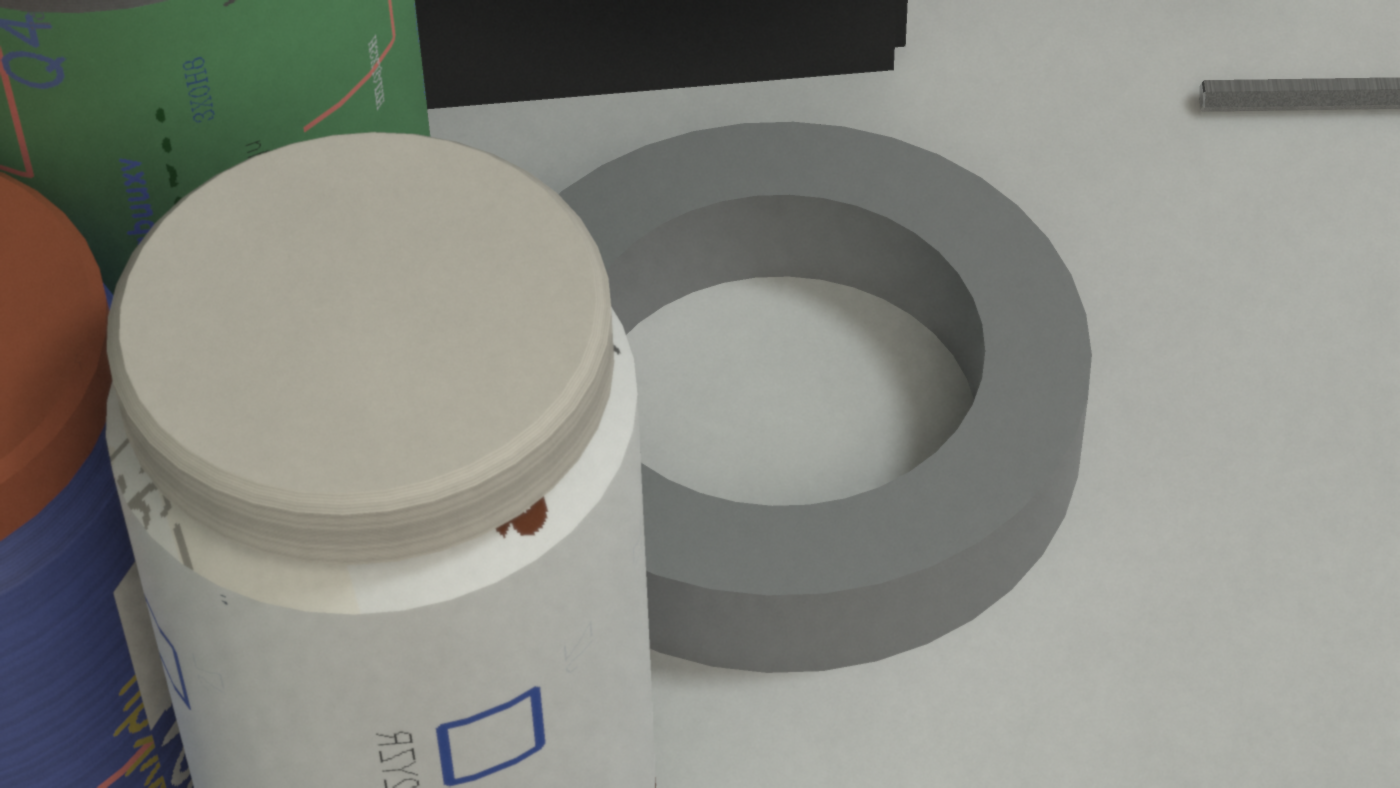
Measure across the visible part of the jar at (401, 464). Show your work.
Real size ≈ 7.2 cm
Endpoints: (115, 479), (639, 453)
Apparent size = √((639 − 115)² + (479 − 453)²) = 525 px
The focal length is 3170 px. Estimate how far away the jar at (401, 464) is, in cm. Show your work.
Depth = focal length × real size ÷ apparent size = 3170 × 7.2 ÷ 525 = 43.5 cm
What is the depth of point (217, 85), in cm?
48.0
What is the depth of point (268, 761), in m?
0.458
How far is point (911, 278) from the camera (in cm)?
62.0
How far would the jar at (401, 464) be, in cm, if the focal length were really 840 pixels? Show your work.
Depth = focal length × real size ÷ apparent size = 840 × 7.2 ÷ 525 = 11.5 cm
